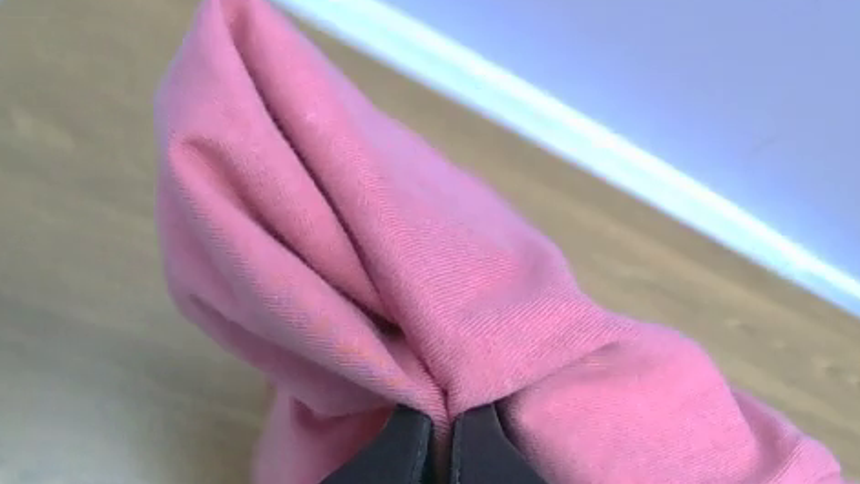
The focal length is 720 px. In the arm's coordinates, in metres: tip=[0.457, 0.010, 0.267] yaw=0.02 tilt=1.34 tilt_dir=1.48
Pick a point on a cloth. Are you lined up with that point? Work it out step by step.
Cloth: at (439, 276)
Going straight down, the gripper lands at: (448, 392)
Offset right in the image: about -0.014 m
Offset up in the image: about 0.012 m
Image right, in the arm's axes = (cos(yaw), sin(yaw)) = (cos(0.02), sin(0.02)) = (1.000, 0.020)
Image up, in the arm's axes = (-sin(yaw), cos(yaw)) = (-0.020, 1.000)
Move = offset right * image right + offset up * image up = -0.014 * (1.000, 0.020) + 0.012 * (-0.020, 1.000) = (-0.014, 0.012) m
Goal = tip + move = (0.457, 0.010) + (-0.014, 0.012) = (0.443, 0.022) m
Length of the move = sqrt((-0.014)^2 + 0.012^2) = 0.018 m
Lined up (within 0.02 m)? 0.018 < 0.02, so yes
